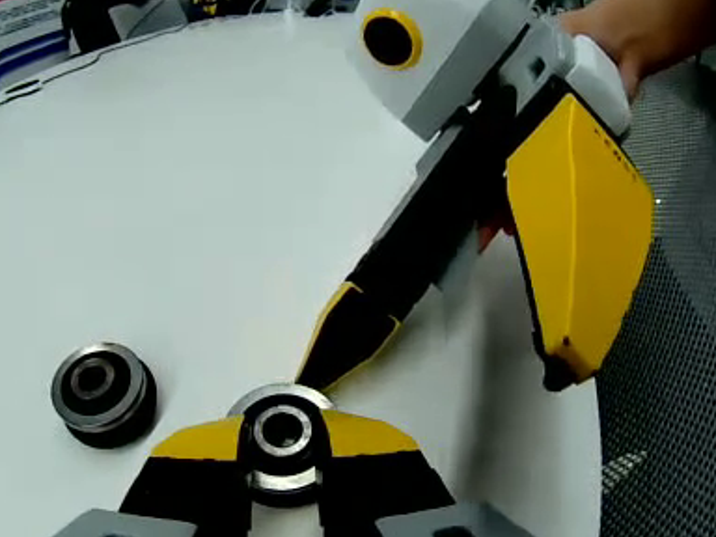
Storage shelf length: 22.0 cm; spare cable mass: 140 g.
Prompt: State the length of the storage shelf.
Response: 22.0 cm

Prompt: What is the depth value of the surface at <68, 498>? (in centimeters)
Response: 10.0 centimeters

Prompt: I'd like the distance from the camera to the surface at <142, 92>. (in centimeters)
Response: 47.3 centimeters

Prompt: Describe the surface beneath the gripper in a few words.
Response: A smooth white tabletop

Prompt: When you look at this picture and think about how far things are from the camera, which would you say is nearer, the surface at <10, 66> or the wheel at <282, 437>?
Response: the wheel at <282, 437>

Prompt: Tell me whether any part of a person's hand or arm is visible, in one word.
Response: Yes

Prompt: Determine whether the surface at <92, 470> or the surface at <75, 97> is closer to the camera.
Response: the surface at <92, 470>

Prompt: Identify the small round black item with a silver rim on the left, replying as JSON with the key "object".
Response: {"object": "small wheel or roller"}

